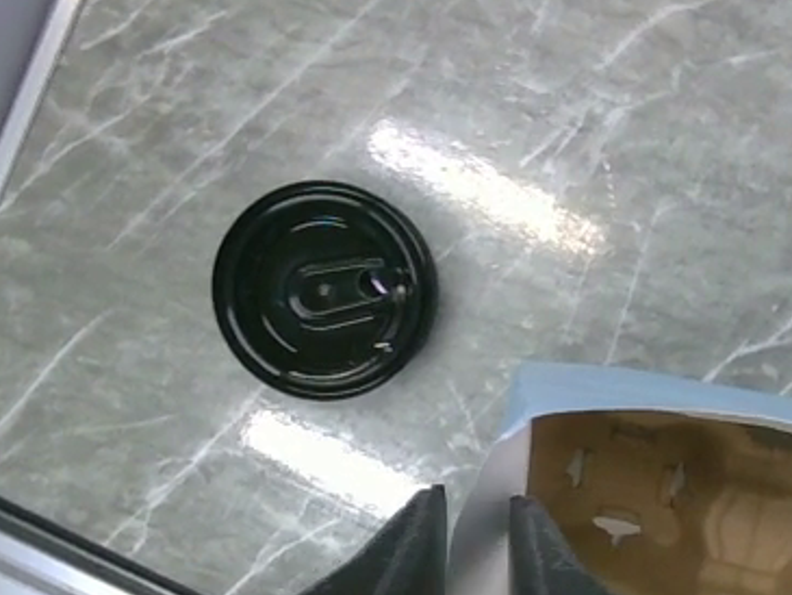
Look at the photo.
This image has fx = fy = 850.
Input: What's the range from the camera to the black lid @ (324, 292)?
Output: Roughly 14.2 inches.
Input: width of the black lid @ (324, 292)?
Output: Roughly 3.5 inches.
